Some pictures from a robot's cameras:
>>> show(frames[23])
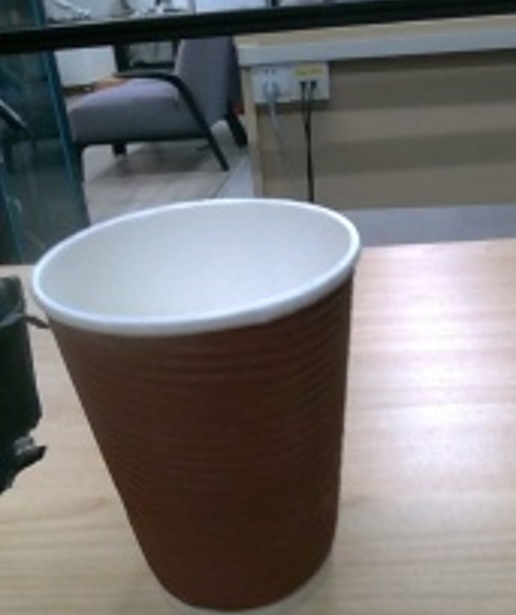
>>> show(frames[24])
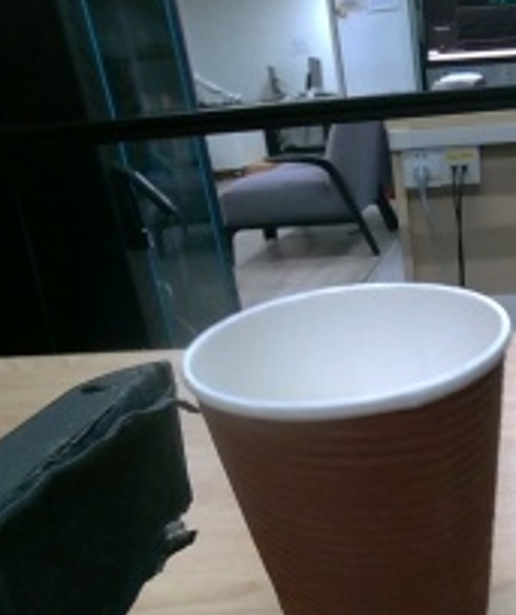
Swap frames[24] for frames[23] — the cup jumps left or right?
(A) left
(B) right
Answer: A
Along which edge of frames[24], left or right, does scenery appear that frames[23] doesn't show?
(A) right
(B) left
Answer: B
